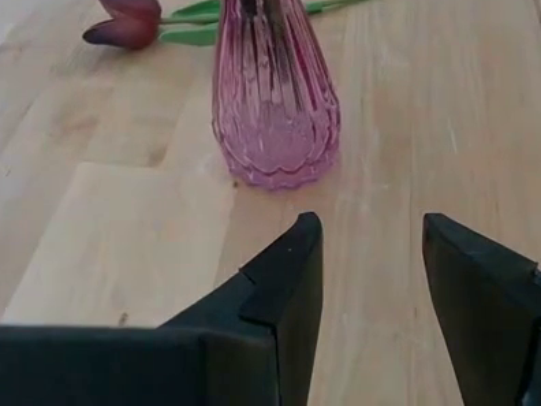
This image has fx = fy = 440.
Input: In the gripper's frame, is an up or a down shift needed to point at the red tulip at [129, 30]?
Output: You'd move up.
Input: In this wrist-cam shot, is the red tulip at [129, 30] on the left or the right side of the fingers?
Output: My answer: left.
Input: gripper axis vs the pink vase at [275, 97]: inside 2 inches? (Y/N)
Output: Y
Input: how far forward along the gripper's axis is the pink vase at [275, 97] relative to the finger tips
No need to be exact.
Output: 0.10 meters more.
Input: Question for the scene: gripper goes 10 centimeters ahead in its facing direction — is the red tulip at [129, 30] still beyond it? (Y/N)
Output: Y
